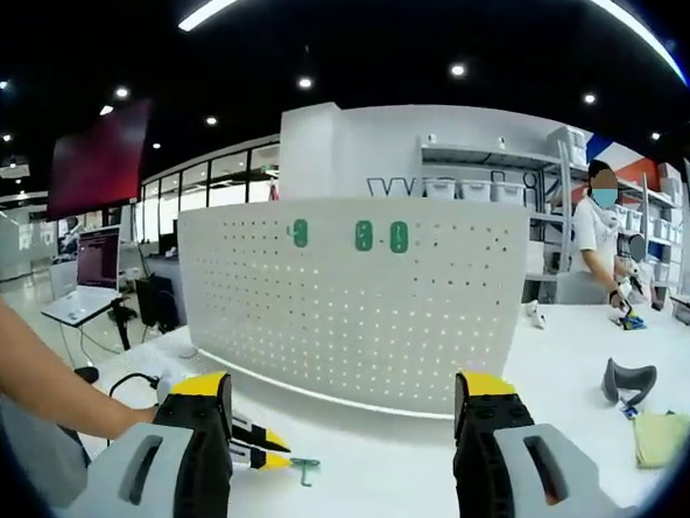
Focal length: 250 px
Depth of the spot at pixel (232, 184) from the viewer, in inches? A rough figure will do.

155

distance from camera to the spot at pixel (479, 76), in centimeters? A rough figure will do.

199

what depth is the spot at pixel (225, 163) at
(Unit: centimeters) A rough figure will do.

396

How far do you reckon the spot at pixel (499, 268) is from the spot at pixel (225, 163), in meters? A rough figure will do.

4.74

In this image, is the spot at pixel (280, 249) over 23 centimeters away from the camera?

Yes

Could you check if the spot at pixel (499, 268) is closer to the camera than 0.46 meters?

Yes

